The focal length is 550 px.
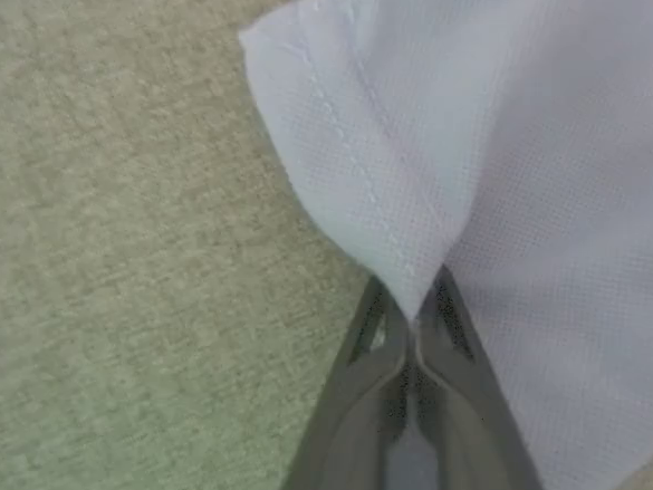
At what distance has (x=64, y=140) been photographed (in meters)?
0.12

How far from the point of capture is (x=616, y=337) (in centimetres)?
9.6

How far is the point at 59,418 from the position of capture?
112mm

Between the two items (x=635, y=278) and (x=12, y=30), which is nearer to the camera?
(x=635, y=278)

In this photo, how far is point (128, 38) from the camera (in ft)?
0.38

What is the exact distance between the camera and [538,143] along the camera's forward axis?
99mm

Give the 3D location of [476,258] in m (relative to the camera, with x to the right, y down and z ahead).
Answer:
(0.028, 0.003, 0.101)

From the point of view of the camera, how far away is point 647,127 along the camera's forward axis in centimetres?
9.9

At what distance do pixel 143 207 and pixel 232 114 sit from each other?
2.4cm

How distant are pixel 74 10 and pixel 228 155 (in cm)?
4.4

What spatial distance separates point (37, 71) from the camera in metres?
0.12

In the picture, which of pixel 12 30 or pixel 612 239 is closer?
pixel 612 239

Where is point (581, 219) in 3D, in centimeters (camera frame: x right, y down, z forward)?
(4.8, -0.4, 9.9)

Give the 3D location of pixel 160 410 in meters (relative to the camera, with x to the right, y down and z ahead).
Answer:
(-0.030, 0.030, 0.110)

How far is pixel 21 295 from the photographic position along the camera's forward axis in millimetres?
114

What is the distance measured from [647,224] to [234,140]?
0.08 metres

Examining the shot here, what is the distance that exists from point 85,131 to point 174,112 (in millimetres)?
17

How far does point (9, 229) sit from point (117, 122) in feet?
0.09

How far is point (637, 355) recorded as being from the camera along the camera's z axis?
0.10 meters

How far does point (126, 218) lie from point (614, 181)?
0.09m
